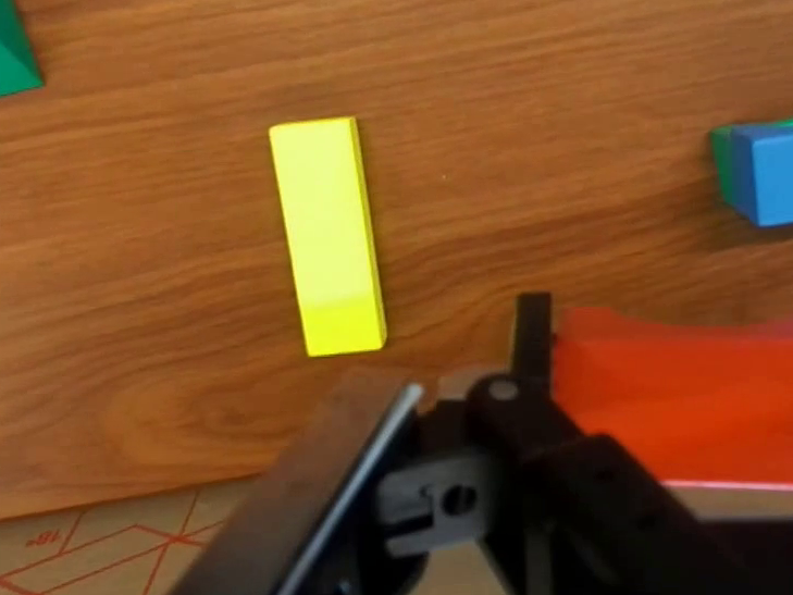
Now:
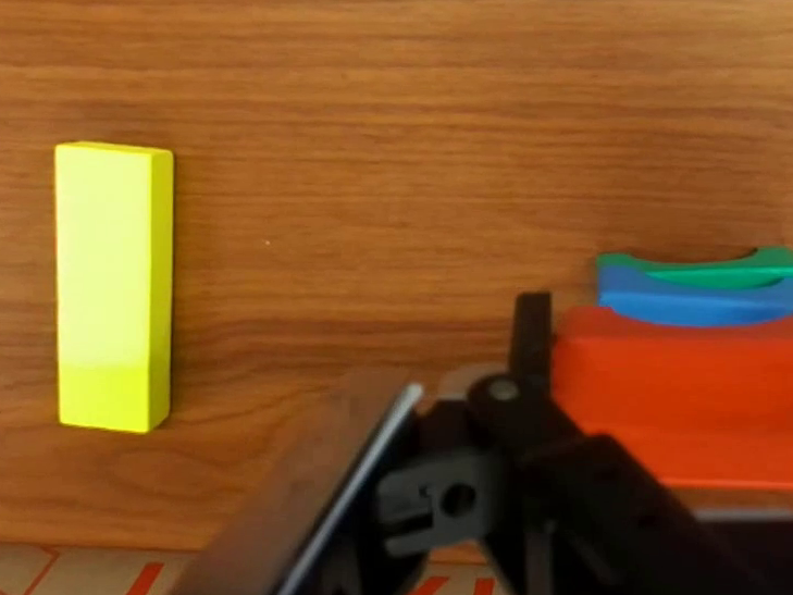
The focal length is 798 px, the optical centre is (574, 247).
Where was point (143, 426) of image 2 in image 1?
[376, 344]
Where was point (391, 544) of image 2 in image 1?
on the gripper
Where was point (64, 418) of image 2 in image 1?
[311, 351]
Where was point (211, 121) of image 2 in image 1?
[382, 85]
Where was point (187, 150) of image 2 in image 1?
[367, 113]
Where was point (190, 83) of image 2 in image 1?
[360, 57]
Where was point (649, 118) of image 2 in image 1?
[734, 10]
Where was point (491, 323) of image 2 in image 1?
[635, 204]
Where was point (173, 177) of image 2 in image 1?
[359, 138]
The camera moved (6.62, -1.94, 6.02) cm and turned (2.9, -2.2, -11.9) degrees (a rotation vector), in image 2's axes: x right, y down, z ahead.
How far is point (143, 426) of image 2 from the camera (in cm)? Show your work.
Same point in image 1: (376, 344)
Lens distortion: small
With the camera's turn undone = (376, 344) rotated by (-2.9, 2.2, 11.9) degrees = (387, 344)
Parallax in x = 387 - 143 = 244 px
Pixels from centre = 387 - 574 = -187 px
Depth = (focal length * move right - pixels from centre * move ahead) / parallax = (798 * 6.62 - (-187) * 6.02) / 244 = (5282.76 - (-1125.74)) / 244 = 6408.5 / 244 = 26.3 cm
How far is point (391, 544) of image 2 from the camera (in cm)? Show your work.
Same point in image 1: it moves with the camera, so can't triangulate
Depth: about 11.3 cm
